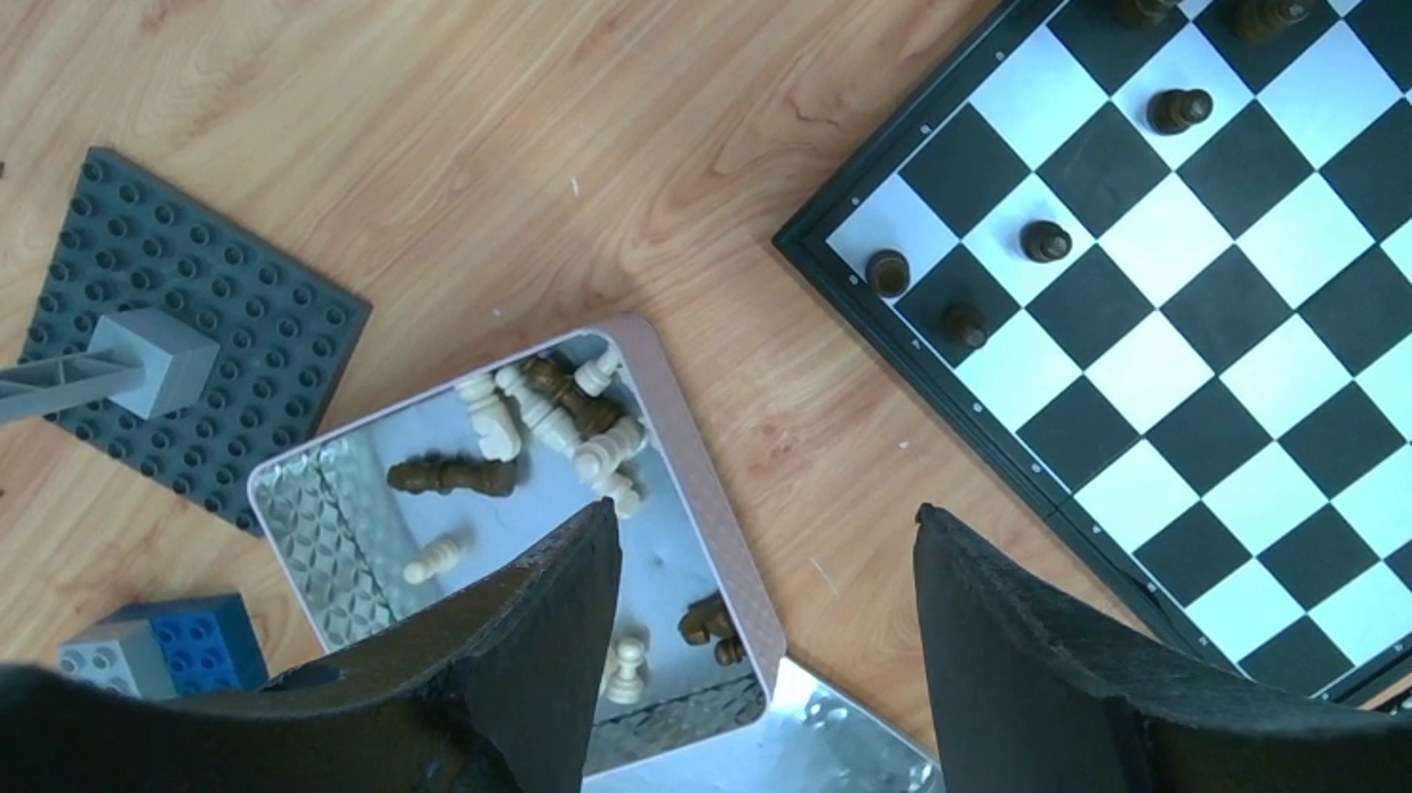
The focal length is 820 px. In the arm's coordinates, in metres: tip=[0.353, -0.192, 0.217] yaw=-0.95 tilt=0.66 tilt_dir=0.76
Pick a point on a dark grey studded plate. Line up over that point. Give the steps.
Dark grey studded plate: at (152, 253)
Spot straight below the gripper: (817, 353)
Gap right in the image ≈ -0.282 m
Gap up in the image ≈ 0.038 m
Image right, in the arm's axes = (cos(yaw), sin(yaw)) = (cos(-0.95), sin(-0.95)) = (0.582, -0.813)
Image up, in the arm's axes = (-sin(yaw), cos(yaw)) = (0.813, 0.582)
Move = gap right · image right + gap up · image up = -0.282 · (0.582, -0.813) + 0.038 · (0.813, 0.582) = (-0.133, 0.251) m
New position = tip + move = (0.353, -0.192) + (-0.133, 0.251) = (0.220, 0.059) m
Distance to move = √((-0.133)² + 0.251²) = 0.284 m
Lined up before the move (within 0.02 m)? 0.284 ≥ 0.02, so no
